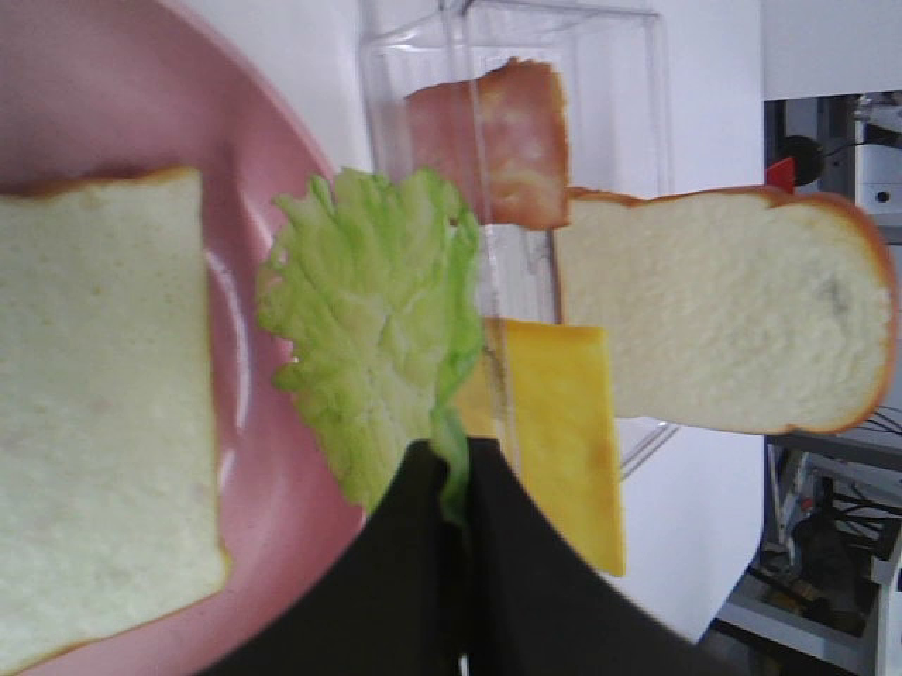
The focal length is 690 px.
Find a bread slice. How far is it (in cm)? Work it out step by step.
Position in the image: (743, 303)
Edges: (725, 191), (727, 429)
Span in pixels = √((727 − 725)² + (429 − 191)²) = 238 px
Physical span ≈ 9.9 cm
Depth = focal length × physical span / span in pixels = 690 × 9.9 / 238 = 28.7 cm
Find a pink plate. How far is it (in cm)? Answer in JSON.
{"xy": [117, 88], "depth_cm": 16.2}
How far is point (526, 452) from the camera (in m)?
0.23
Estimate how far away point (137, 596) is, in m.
0.16
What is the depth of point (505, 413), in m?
0.23
